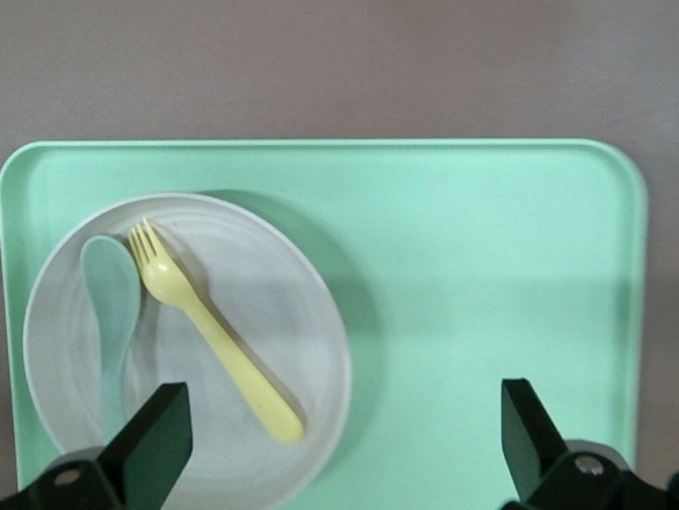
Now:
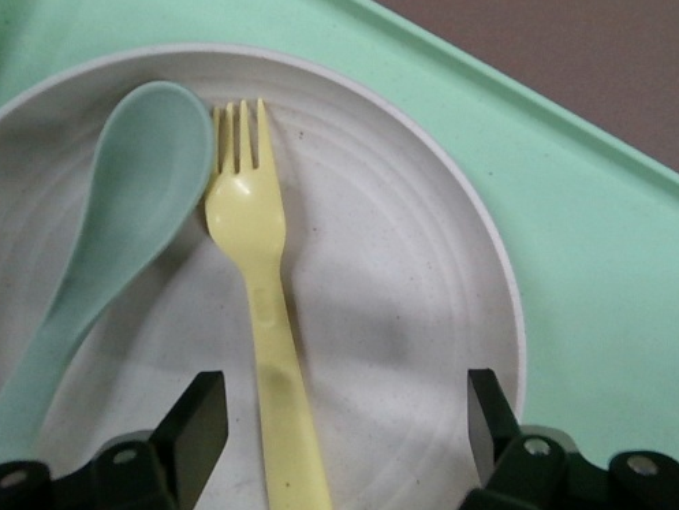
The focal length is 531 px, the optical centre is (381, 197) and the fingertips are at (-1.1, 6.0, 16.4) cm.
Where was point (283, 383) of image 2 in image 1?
[232, 357]
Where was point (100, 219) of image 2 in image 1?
[104, 317]
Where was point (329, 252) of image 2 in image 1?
[221, 275]
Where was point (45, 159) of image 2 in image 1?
[67, 299]
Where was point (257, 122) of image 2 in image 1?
[147, 231]
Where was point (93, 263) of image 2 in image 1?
[110, 341]
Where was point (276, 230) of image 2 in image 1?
[184, 281]
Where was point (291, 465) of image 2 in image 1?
[254, 394]
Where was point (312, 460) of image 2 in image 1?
[262, 387]
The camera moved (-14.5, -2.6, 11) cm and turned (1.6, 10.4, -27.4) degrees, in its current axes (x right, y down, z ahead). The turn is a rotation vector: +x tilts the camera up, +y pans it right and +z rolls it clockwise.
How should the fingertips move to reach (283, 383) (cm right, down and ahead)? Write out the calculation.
In image 1: (232, 357)
Lens distortion: small
With the camera's turn undone = (232, 357) rotated by (-1.6, -10.4, 27.4) degrees = (55, 268)
Parallax in x = 55 - 283 = -228 px
Pixels from centre = 55 - 381 = -326 px
Depth = (focal length * move right - pixels from centre * move ahead) / parallax = (531 * (-14.5) - (-326) * 11) / (-228) = (-7699.5 - (-3586)) / (-228) = -4113.5 / (-228) = 18.0 cm
Right of the camera = (x - centre x) * depth / focal length = (283 - 381) * 18.0 / 531 = -3.3 cm
Down from the camera = (y - centre y) * depth / focal length = (383 - 197) * 18.0 / 531 = 6.3 cm
Offset = (right, down, depth) - fingertips = (-3.3, 6.3, 18.0) - (-1.1, 6.0, 16.4) = (-2.2, 0.3, 1.6) cm
Between the fingers? no
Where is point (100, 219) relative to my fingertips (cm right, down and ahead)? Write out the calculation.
In image 1: (104, 317)
Lens distortion: small
With the camera's turn undone = (104, 317) rotated by (-1.6, -10.4, 27.4) degrees = (-64, 164)
Parallax in x = -64 - 100 = -164 px
Pixels from centre = -64 - 381 = -445 px
Depth = (focal length * move right - pixels from centre * move ahead) / parallax = (531 * (-14.5) - (-445) * 11) / (-164) = (-7699.5 - (-4895)) / (-164) = -2804.5 / (-164) = 17.1 cm
Right of the camera ~ -9.2 cm
Down from the camera ~ 0.7 cm
Offset = (right, down, depth) - fingertips = (-9.2, 0.7, 17.1) - (-1.1, 6.0, 16.4) = (-8.1, -5.3, 0.7) cm
Between the fingers? no
